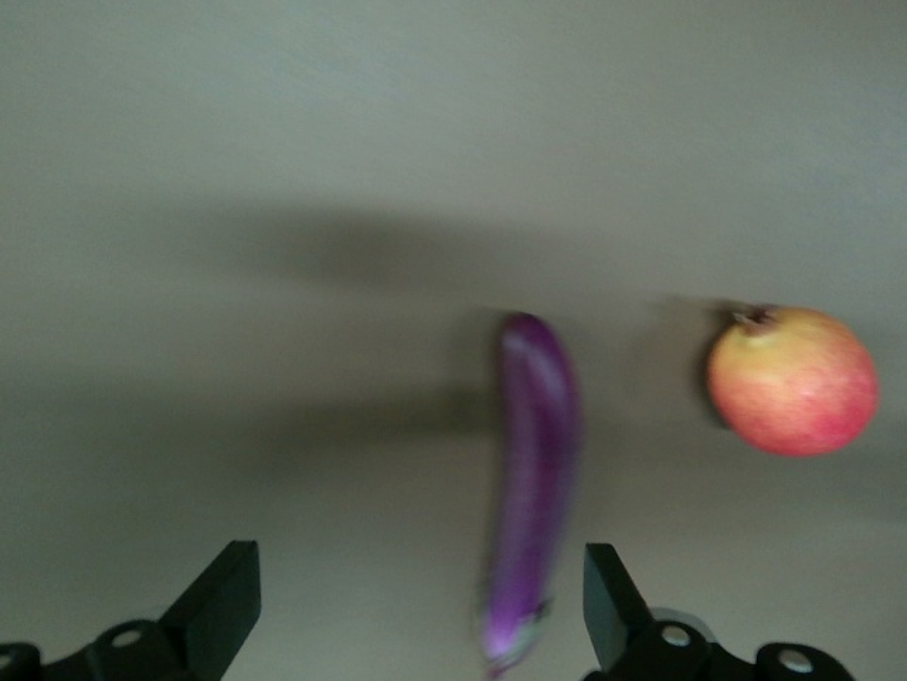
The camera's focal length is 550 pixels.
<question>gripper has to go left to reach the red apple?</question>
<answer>no</answer>
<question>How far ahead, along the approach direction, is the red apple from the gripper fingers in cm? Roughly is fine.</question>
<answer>approximately 11 centimeters</answer>
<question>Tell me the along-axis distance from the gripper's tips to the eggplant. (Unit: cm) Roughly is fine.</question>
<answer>approximately 13 centimeters</answer>
